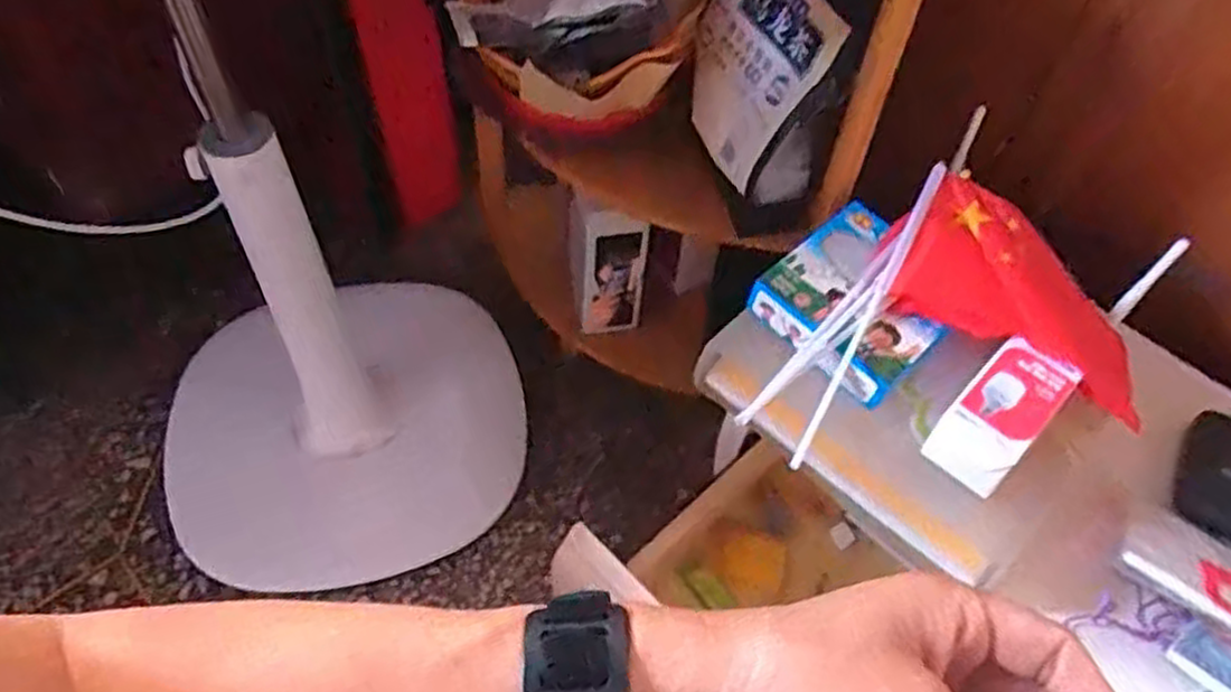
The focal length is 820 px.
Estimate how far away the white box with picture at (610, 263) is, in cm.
91.0
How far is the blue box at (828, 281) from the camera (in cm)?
61.7
